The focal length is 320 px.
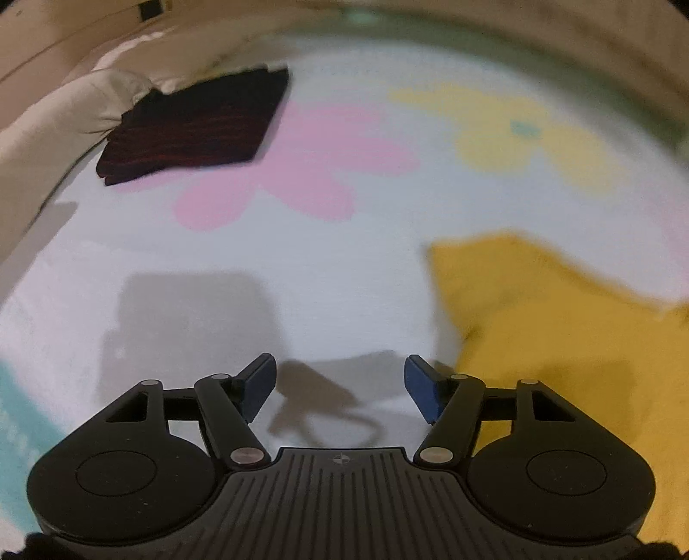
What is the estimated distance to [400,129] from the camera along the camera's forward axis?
0.289m

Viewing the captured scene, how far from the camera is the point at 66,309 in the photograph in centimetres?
17.1

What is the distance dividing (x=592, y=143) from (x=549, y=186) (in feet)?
0.695

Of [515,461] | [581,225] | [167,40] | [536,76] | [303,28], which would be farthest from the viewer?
[303,28]

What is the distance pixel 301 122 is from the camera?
0.962 ft

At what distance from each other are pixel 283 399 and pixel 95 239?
212mm

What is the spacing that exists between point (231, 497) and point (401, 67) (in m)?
0.535

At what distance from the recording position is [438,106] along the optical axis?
0.327m

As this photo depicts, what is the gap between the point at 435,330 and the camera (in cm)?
16.8

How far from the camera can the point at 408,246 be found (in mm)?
203

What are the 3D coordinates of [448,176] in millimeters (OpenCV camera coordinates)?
(92, -95, 248)

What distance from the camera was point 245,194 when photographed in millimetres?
232

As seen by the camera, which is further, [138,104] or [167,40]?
[167,40]

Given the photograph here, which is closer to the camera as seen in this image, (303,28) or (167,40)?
(167,40)

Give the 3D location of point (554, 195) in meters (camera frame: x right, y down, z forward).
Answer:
(0.203, -0.088, 0.245)

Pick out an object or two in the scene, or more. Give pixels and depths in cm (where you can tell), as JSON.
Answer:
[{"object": "pale cushion", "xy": [64, 111]}, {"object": "white sheet", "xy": [345, 259], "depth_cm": 19.6}]

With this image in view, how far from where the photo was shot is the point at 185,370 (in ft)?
0.502

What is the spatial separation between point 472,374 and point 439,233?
0.342 feet
